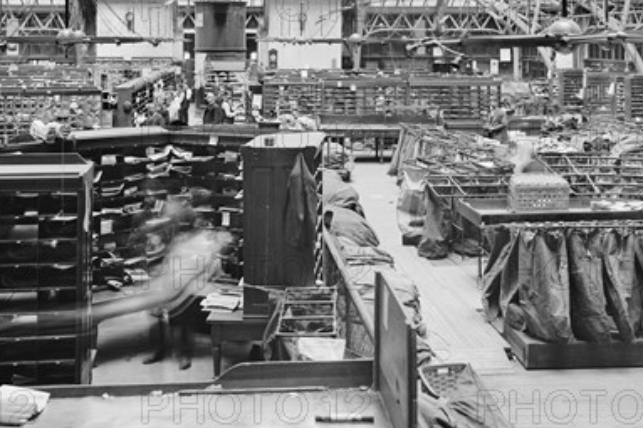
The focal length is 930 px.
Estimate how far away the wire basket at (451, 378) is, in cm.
629.1
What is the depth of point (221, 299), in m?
8.836
